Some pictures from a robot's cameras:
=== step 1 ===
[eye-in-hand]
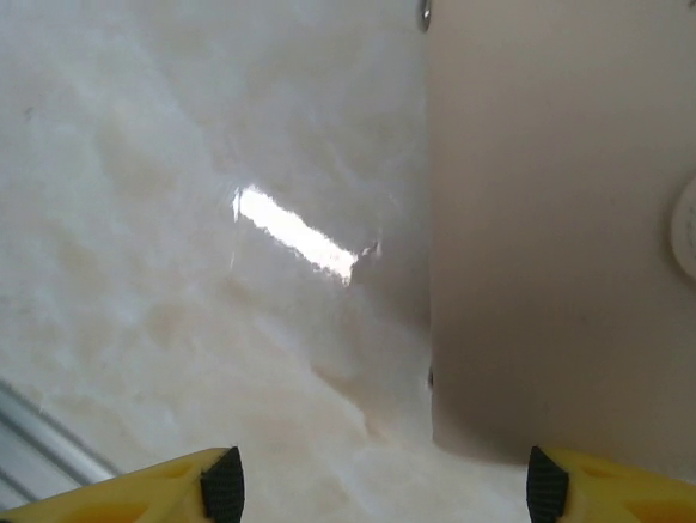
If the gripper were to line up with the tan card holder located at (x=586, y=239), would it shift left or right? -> Relative to the gripper, the tan card holder located at (x=586, y=239) is on the right.
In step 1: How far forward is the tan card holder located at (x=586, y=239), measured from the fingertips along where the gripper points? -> Projected onto the approach axis, the distance from the fingertips to the tan card holder located at (x=586, y=239) comes to 0.7 inches.
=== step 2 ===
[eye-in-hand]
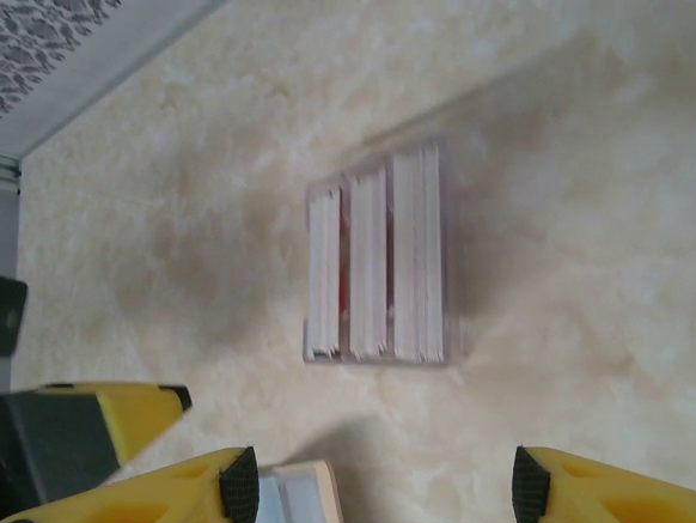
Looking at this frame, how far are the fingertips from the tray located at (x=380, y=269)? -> Straight-line range from the fingertips to the tray located at (x=380, y=269): 5.1 inches.
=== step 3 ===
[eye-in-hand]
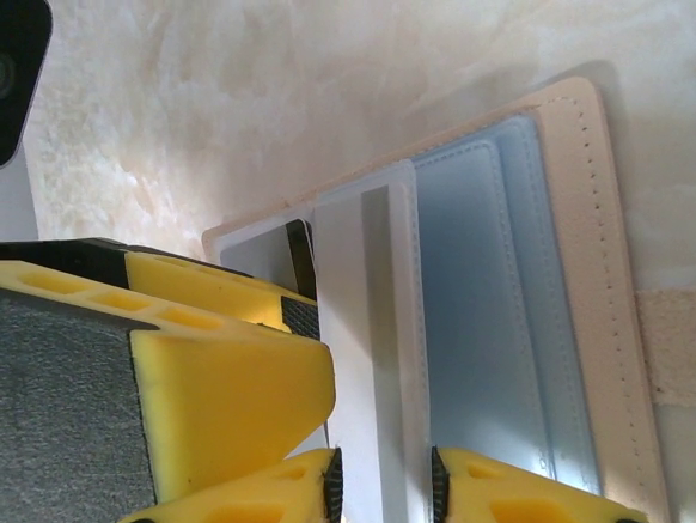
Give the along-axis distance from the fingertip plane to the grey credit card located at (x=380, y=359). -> Along the gripper's pointing direction, the grey credit card located at (x=380, y=359) lies ahead of the fingertips by 0.7 inches.
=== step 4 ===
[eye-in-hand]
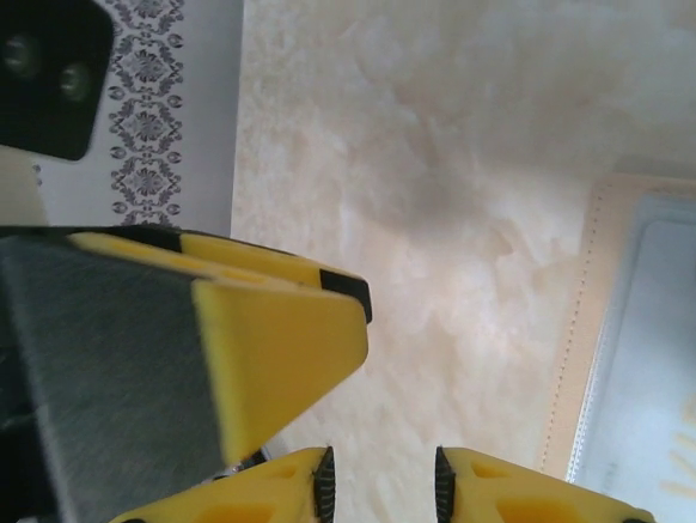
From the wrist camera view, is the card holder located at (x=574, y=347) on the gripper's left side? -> nope
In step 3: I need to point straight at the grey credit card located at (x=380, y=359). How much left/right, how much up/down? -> The in-plane displacement between the gripper axis and the grey credit card located at (x=380, y=359) amounts to 0.0 inches to the left and 0.6 inches up.
